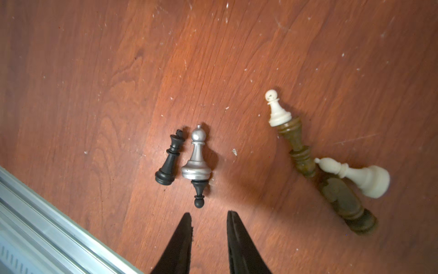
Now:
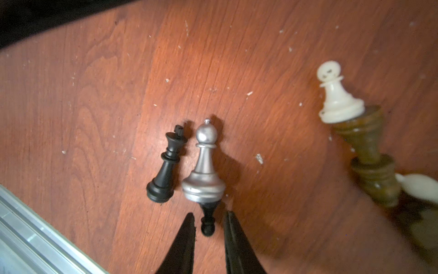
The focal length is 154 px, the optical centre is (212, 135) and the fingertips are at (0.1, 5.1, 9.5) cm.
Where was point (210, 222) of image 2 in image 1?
[200, 197]
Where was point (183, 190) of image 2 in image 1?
[182, 172]
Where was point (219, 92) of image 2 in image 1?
[207, 107]
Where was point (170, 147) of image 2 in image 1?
[173, 144]
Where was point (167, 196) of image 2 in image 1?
[170, 180]
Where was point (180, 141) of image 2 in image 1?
[180, 140]
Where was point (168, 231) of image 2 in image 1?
[169, 212]
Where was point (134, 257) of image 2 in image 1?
[140, 236]
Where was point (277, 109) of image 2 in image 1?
[245, 118]
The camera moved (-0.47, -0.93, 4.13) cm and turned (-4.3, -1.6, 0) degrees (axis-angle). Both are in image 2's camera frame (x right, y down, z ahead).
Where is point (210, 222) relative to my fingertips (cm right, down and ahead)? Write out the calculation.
In image 1: (200, 197)
Lens distortion: small
With the camera's turn undone = (200, 197) rotated by (4.3, 1.6, 0) degrees = (205, 184)
Shift in y = 184 - 222 = -38 px
Pixels from centre = 184 - 135 = 49 px
Depth = (focal length × move down - pixels from centre × move ahead) / shift = (154 × (-0.93) - 49 × 4.13) / (-38) = (-143.22 - 202.37) / (-38) = -345.59 / (-38) = 9.1 cm
Right of the camera ≈ -0.1 cm
Down from the camera ≈ 4.8 cm
Offset = (right, down, depth) - fingertips = (-0.1, 4.8, 9.1) - (0.1, 5.1, 9.5) = (-0.2, -0.3, -0.4) cm
Would the fingertips close on that exact spot? yes
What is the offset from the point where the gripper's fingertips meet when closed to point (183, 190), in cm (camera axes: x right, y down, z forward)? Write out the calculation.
In image 1: (182, 172)
Lens distortion: small
With the camera's turn undone = (182, 172) rotated by (4.3, 1.6, 0) degrees = (187, 160)
Shift in y = 160 - 190 = -30 px
Pixels from centre = 160 - 135 = 25 px
Depth = (focal length × move down - pixels from centre × move ahead) / shift = (154 × (-0.93) - 25 × 4.13) / (-30) = (-143.22 - 103.25) / (-30) = -246.47 / (-30) = 8.2 cm
Right of the camera ≈ -1.5 cm
Down from the camera ≈ 2.7 cm
Offset = (right, down, depth) - fingertips = (-1.5, 2.7, 8.2) - (0.1, 5.1, 9.5) = (-1.6, -2.4, -1.3) cm
Would the fingertips close on that exact spot? no
